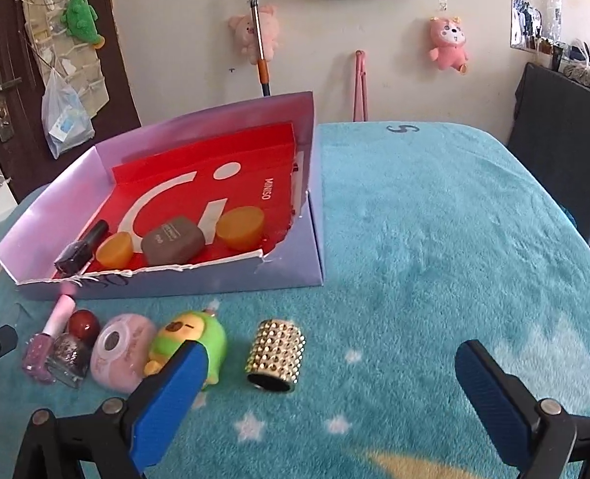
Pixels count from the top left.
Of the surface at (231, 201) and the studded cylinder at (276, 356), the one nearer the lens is the studded cylinder at (276, 356).
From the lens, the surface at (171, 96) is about one hundred twenty-one centimetres away.
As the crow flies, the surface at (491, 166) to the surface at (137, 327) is thirty-five centimetres.
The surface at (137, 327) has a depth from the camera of sixteen centimetres.
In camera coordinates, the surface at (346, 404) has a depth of thirteen centimetres.
